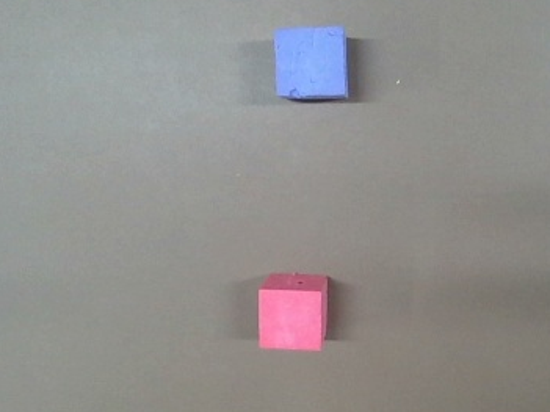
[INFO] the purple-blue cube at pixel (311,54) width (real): 2.4 in
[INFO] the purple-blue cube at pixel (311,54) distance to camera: 20.9 in
